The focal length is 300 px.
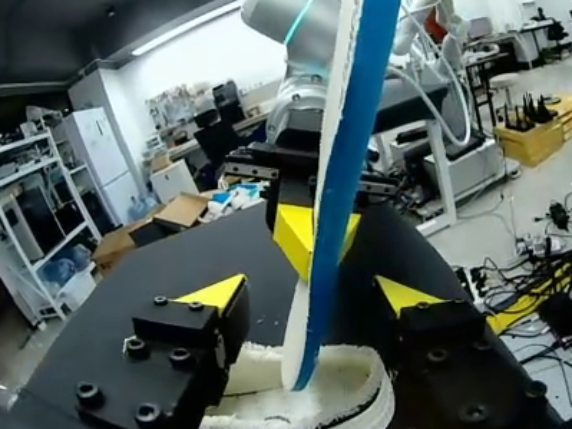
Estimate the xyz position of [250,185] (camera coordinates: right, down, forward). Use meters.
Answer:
(-0.174, -0.137, 1.461)

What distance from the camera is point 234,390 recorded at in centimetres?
21.6

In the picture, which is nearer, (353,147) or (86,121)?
(353,147)

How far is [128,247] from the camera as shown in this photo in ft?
5.097

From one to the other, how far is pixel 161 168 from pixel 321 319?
4.523m

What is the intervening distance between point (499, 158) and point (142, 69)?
5.214 metres

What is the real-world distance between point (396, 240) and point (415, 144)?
6.034 feet

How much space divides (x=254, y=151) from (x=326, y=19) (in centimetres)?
21.2

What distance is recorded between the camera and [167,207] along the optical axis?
155.2 centimetres

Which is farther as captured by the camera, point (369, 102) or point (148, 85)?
point (148, 85)

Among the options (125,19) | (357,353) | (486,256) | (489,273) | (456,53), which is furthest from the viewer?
(125,19)

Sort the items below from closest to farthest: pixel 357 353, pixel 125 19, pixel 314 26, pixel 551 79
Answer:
pixel 357 353
pixel 314 26
pixel 551 79
pixel 125 19

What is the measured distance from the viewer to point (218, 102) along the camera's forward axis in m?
4.340

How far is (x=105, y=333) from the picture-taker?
42.3 cm

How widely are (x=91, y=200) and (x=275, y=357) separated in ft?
13.618

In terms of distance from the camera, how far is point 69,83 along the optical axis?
12.506 ft

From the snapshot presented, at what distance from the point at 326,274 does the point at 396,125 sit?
1.280 m

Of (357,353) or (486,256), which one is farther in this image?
(486,256)

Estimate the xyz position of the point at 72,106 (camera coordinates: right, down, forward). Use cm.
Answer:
(-371.9, -164.8, 400.4)

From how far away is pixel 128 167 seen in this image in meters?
4.328

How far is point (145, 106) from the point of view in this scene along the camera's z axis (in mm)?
4603

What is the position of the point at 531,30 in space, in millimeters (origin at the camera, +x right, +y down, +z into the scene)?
(4534, -3229, 3422)

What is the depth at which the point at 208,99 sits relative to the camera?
455.7 centimetres
